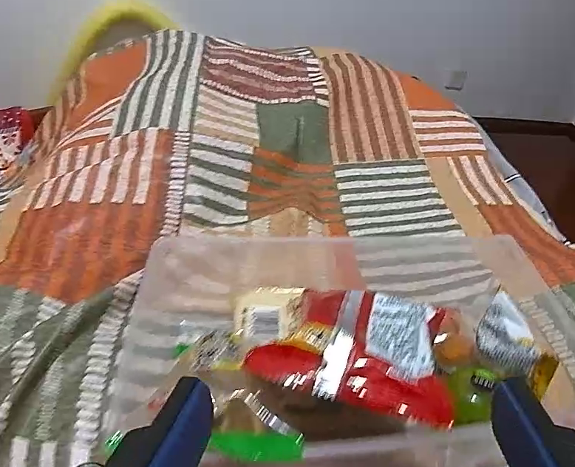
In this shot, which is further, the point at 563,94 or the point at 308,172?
the point at 563,94

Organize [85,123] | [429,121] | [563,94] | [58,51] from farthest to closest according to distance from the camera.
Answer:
[563,94]
[58,51]
[429,121]
[85,123]

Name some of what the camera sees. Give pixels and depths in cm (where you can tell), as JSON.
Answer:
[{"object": "striped bedspread", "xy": [280, 157], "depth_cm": 56.8}, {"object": "red snack packet", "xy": [361, 357], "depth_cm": 18.9}, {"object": "clear plastic bin", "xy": [177, 275]}]

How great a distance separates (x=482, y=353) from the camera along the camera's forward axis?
256 mm

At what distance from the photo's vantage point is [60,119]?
0.646 metres

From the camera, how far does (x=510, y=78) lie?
1786 millimetres

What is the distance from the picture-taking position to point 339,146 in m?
0.612

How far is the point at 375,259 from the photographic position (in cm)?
30.2

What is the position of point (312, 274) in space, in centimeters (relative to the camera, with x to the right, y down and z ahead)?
(1.7, 2.8, 30.6)

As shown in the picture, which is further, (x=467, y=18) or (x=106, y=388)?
(x=467, y=18)

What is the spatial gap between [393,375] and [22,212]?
43.4cm

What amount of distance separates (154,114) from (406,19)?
1.323 meters

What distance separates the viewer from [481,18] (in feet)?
5.108

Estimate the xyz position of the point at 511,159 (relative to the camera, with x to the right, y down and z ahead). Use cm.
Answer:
(95.2, -33.6, 177.6)

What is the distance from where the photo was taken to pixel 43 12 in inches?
45.96

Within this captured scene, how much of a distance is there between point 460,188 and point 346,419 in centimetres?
43.2

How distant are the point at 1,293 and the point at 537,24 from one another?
2065 mm

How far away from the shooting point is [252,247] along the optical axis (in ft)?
0.969
